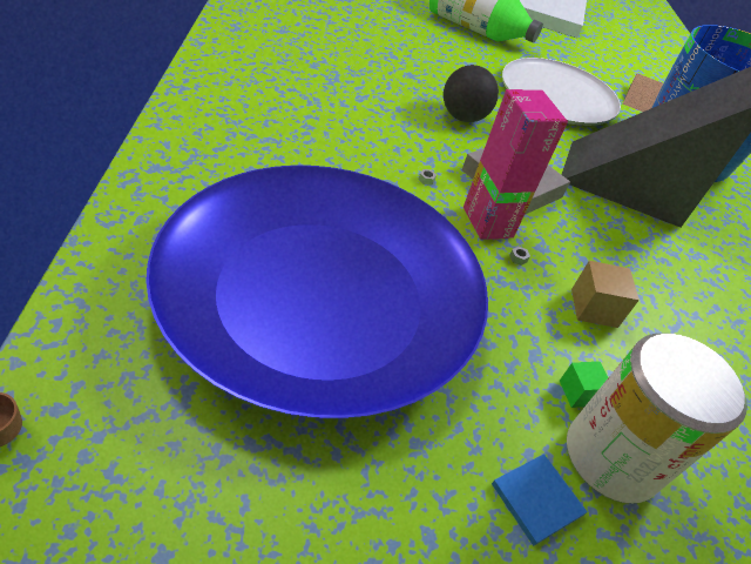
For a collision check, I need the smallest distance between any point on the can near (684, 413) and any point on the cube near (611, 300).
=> Approximately 3.9 inches.
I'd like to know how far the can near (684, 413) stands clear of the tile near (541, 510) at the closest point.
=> Approximately 0.6 inches.
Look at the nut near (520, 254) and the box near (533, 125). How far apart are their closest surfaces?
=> Approximately 0.8 inches.
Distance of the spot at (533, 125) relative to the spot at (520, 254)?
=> Approximately 5.4 inches.
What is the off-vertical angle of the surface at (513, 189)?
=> Approximately 0 degrees.
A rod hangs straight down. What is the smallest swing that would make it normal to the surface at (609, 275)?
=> Approximately 0 degrees.
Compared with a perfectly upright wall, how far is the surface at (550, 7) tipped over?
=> Approximately 90 degrees.
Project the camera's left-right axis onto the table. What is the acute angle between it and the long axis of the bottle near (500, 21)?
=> Approximately 33 degrees.
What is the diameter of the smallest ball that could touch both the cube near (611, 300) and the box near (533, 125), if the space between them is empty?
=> Approximately 3.1 inches.
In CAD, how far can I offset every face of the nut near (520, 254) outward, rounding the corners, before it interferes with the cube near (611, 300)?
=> Approximately 1.9 inches.
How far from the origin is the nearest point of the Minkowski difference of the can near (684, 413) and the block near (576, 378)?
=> Approximately 0.3 inches.
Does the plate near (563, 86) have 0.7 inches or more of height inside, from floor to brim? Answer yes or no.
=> No.
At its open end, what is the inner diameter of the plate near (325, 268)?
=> Approximately 10.6 inches.
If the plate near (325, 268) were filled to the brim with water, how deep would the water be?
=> Approximately 1.2 inches.
